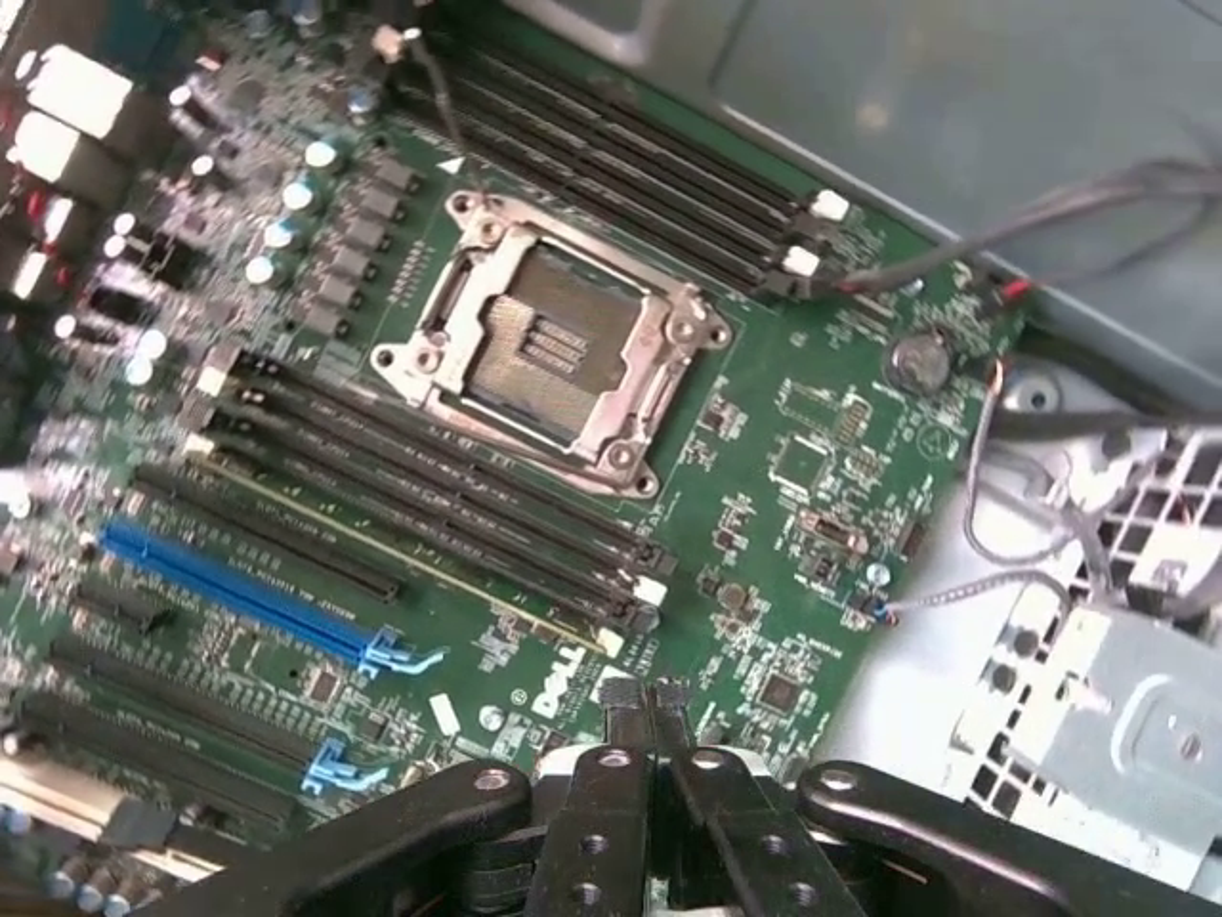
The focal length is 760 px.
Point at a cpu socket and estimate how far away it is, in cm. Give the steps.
Position in the image: (554, 344)
Endpoints: (434, 288), (669, 403)
Size in the image = √((669 - 434)² + (403 - 288)²) = 262 px
Physical size ≈ 8.4 cm
Distance from the camera = focal length · physical size / size in the image = 760 · 8.4 / 262 = 24.4 cm
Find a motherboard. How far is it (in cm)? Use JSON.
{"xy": [461, 411], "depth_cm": 24.6}
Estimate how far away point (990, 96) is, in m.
0.18
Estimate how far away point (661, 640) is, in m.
0.26
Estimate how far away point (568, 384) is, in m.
0.25
